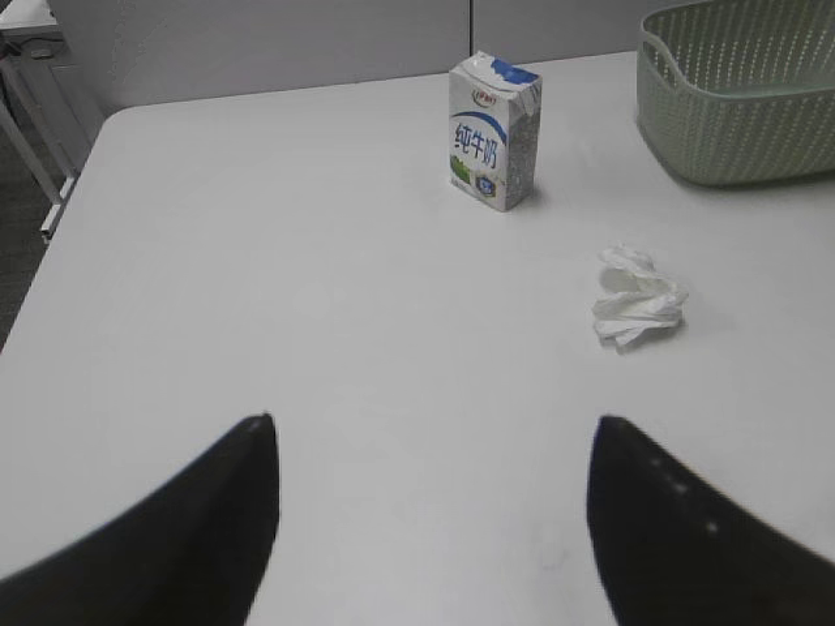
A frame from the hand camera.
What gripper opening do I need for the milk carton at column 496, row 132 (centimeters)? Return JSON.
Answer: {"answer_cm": 6.9}
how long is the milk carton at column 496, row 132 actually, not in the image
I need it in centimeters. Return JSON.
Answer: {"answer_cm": 11.3}
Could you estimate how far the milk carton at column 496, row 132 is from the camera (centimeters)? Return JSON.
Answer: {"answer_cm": 46.4}
